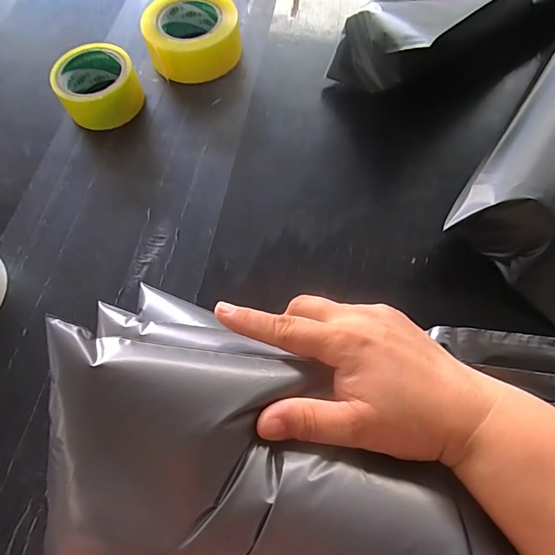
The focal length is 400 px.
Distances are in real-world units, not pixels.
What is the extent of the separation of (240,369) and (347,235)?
9.77 inches

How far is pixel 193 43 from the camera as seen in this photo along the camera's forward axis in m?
0.48

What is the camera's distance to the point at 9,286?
408 mm

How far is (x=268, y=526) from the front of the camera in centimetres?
19.6

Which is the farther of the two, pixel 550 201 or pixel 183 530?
pixel 550 201

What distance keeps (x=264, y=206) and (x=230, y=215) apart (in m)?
0.04

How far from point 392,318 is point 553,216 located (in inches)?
7.69

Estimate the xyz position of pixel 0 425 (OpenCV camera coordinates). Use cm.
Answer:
(-24.8, 13.2, 35.1)

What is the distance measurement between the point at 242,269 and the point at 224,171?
0.13 meters

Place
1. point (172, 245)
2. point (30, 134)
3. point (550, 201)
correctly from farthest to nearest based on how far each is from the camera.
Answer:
point (30, 134) > point (172, 245) > point (550, 201)

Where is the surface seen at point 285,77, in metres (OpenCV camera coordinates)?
(0.010, -0.260, 0.517)

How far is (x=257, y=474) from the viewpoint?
209mm

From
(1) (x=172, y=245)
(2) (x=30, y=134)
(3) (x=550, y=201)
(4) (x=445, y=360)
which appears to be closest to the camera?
(4) (x=445, y=360)

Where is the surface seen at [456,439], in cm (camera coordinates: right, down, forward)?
(9.5, 8.6, 21.0)

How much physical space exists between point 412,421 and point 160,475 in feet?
0.44

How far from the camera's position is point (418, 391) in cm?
21.3

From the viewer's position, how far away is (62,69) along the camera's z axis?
0.47 m

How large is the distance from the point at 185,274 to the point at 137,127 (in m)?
0.21

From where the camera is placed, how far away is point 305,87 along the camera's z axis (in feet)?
1.68

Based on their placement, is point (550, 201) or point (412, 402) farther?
point (550, 201)

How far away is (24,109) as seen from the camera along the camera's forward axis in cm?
49.1

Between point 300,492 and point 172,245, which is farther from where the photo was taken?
point 172,245

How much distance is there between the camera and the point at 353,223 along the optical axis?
1.435 feet
